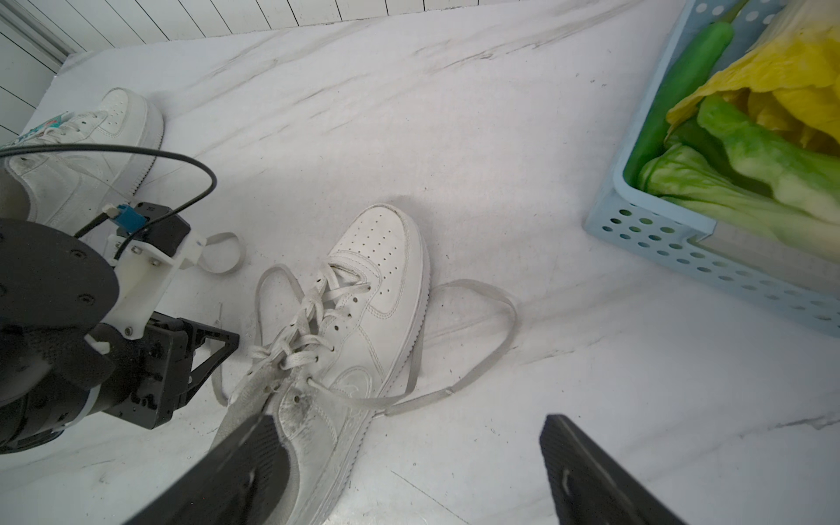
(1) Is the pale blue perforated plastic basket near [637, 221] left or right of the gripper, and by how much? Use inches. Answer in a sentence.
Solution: Taken left-right from the claw, the pale blue perforated plastic basket near [637, 221] is located 7 inches to the right.
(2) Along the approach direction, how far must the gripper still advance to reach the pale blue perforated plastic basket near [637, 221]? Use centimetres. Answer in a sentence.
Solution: Ignoring sideways offset, the pale blue perforated plastic basket near [637, 221] is ahead of the fingertips along the tool axis by 16 centimetres.
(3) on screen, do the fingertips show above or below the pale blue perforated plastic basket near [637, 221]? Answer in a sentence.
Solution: In the camera image, the fingertips are below the pale blue perforated plastic basket near [637, 221].
